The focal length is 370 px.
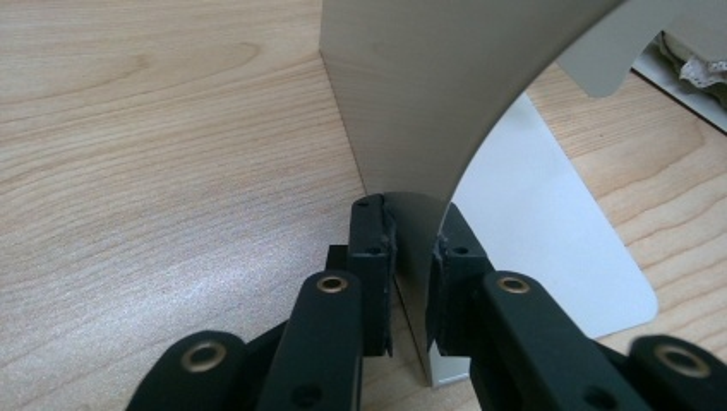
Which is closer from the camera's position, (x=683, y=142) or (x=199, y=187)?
(x=199, y=187)

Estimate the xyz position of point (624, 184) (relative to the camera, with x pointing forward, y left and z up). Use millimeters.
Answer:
(146, -104, 9)

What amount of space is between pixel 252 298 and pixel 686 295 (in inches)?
5.50

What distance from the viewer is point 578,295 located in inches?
4.59

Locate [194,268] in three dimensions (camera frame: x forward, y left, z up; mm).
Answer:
(102, 47, -17)

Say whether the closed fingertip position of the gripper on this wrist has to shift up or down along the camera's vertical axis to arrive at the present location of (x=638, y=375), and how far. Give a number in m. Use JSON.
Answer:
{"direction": "down", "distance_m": 0.017}

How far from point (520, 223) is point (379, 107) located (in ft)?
0.227

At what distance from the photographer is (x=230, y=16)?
160mm

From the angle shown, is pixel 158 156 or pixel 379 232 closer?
pixel 379 232

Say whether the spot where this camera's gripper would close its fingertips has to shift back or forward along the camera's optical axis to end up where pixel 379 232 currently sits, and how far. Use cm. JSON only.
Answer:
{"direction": "back", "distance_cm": 3.3}

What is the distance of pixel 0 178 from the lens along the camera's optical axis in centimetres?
10.6

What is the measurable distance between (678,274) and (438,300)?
10.6cm

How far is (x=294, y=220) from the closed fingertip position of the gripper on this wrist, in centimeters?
3.1

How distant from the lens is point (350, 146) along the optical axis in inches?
5.25

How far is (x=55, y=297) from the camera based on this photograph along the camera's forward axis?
9.3 cm

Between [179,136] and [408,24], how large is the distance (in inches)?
3.46

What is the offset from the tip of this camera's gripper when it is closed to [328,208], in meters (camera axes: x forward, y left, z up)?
(0.006, 0.021, 0.007)

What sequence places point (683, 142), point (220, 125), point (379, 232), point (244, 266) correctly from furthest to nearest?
point (683, 142)
point (220, 125)
point (244, 266)
point (379, 232)

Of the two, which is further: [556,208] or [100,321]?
[556,208]

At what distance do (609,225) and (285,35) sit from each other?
149 millimetres

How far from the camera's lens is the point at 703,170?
159 mm

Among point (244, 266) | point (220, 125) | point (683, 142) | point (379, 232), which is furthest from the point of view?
point (683, 142)

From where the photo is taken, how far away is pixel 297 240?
11.2 cm

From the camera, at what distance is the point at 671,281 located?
125mm

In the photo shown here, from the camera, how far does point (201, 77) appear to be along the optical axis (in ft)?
0.455

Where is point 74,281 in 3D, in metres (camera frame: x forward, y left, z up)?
(0.095, 0.075, -0.020)

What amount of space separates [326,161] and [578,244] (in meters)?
0.091
